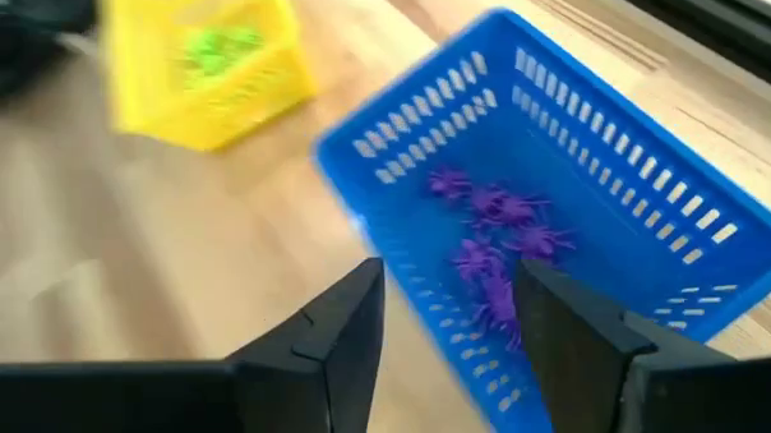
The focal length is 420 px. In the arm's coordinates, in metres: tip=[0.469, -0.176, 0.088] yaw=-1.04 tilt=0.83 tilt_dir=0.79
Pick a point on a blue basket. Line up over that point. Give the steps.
Blue basket: pixel (501, 111)
Spot straight below the gripper: (494, 329)
Offset right in the picture ≈ 0.014 m
Offset up in the picture ≈ 0.115 m
Picture right, in the arm's axes = (cos(yaw), sin(yaw)) = (cos(-1.04), sin(-1.04)) = (0.506, -0.862)
Picture up, in the arm's axes = (-sin(yaw), cos(yaw)) = (0.862, 0.506)
Move = offset right * picture right + offset up * picture up = 0.014 * (0.506, -0.862) + 0.115 * (0.862, 0.506) = (0.106, 0.046) m
Target = tip + move = (0.469, -0.176) + (0.106, 0.046) = (0.575, -0.130) m
Length of the move = sqrt(0.106^2 + 0.046^2) = 0.116 m
Already lined up (within 0.02 m)? 0.116 >= 0.02, so no
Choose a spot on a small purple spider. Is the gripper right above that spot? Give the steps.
Small purple spider: pixel (449, 183)
Spot straight below the gripper: (494, 329)
Offset right in the picture ≈ -0.018 m
Offset up in the picture ≈ 0.078 m
Picture right, in the arm's axes = (cos(yaw), sin(yaw)) = (cos(-1.04), sin(-1.04)) = (0.506, -0.862)
Picture up, in the arm's axes = (-sin(yaw), cos(yaw)) = (0.862, 0.506)
Move = offset right * picture right + offset up * picture up = -0.018 * (0.506, -0.862) + 0.078 * (0.862, 0.506) = (0.058, 0.055) m
Target = tip + move = (0.469, -0.176) + (0.058, 0.055) = (0.527, -0.121) m
Length of the move = sqrt(0.058^2 + 0.055^2) = 0.080 m
Lined up (within 0.02 m)? 0.080 >= 0.02, so no
